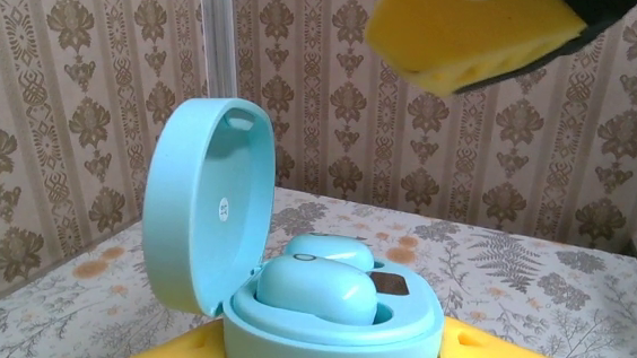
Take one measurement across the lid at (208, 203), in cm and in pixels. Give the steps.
Real size ≈ 3.5 cm
Edges: (193, 311), (223, 99)
Apparent size = √((223 − 193)² + (311 − 99)²) = 214 px
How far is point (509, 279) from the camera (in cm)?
56.2
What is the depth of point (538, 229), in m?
0.717
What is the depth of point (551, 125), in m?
0.654
